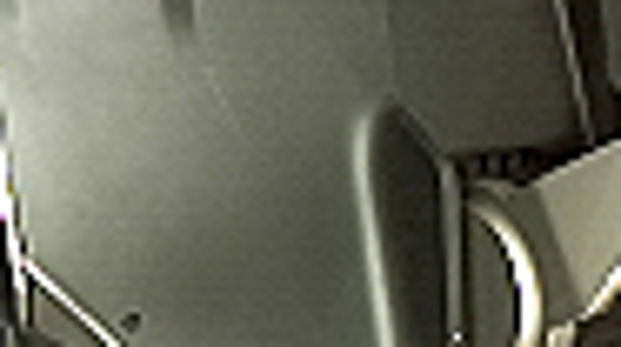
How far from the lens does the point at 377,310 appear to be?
1.192 ft

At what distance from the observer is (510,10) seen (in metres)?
0.463

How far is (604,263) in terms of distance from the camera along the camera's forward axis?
273mm

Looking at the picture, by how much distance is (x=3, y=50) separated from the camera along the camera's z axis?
11.99 inches

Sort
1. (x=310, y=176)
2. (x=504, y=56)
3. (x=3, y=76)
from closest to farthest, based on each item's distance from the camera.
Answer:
(x=3, y=76)
(x=310, y=176)
(x=504, y=56)

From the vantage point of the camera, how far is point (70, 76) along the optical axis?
0.314m

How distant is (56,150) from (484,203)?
0.227 m

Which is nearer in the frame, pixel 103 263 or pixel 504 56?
pixel 103 263

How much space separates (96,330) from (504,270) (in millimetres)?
217

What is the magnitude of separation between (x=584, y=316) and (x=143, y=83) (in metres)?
0.256

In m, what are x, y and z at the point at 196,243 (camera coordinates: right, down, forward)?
(-0.062, 0.039, 0.328)

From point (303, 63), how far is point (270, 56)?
0.020 meters

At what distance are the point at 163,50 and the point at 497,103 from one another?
24.9cm

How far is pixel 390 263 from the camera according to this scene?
0.362 metres

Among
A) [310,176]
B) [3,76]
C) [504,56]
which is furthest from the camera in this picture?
[504,56]

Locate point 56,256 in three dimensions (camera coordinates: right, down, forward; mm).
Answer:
(-126, 42, 302)

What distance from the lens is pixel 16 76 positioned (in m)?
0.305

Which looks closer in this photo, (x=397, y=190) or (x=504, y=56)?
(x=397, y=190)

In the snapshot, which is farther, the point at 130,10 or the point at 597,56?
the point at 597,56

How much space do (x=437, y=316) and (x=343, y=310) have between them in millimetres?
57

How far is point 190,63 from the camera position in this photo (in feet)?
1.102

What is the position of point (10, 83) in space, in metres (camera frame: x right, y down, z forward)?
(-0.144, -0.042, 0.304)

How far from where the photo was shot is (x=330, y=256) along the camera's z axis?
355 millimetres
